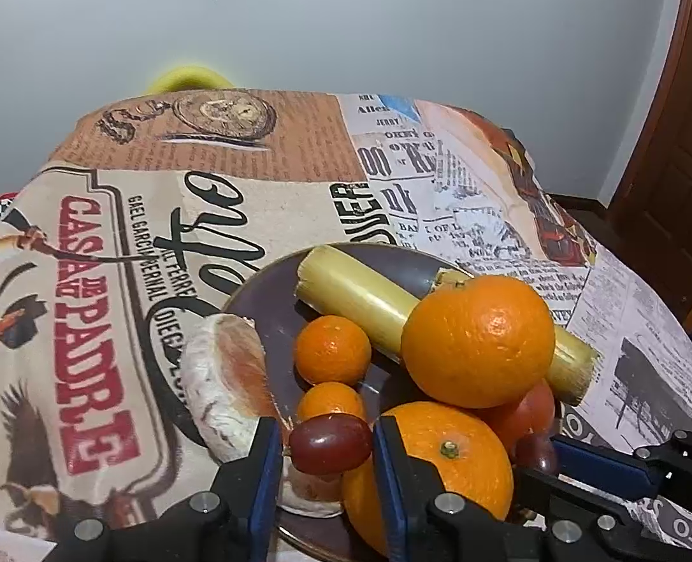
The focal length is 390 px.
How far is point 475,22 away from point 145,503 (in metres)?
1.538

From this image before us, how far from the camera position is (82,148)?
0.327 meters

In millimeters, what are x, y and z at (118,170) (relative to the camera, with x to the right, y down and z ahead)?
(-218, -114, 326)

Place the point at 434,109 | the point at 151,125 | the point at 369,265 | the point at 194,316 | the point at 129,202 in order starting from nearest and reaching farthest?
the point at 194,316
the point at 369,265
the point at 129,202
the point at 151,125
the point at 434,109

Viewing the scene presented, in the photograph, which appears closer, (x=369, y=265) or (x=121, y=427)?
(x=121, y=427)

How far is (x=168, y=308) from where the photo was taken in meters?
0.219

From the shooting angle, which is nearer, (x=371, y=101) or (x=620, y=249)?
(x=371, y=101)

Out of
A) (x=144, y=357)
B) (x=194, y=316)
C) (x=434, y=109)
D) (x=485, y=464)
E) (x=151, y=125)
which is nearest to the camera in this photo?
(x=485, y=464)

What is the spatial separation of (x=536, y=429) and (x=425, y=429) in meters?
0.068

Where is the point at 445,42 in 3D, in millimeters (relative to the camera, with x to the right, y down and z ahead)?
(349, -849, 1168)

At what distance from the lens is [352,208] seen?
363mm

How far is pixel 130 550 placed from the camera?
5.6cm

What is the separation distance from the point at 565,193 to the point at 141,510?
221.5cm

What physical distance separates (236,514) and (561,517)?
11.3 cm

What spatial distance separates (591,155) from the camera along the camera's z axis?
1701mm

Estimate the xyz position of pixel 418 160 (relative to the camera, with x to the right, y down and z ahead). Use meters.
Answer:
(0.085, -0.142, 0.441)

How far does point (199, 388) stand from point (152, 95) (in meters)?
0.469

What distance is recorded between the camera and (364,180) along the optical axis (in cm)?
40.3

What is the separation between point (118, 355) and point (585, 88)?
198.6cm

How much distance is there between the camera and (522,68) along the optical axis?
1296 millimetres

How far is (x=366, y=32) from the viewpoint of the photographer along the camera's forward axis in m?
1.089

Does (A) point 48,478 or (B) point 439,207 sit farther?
(B) point 439,207

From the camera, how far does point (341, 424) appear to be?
116 mm
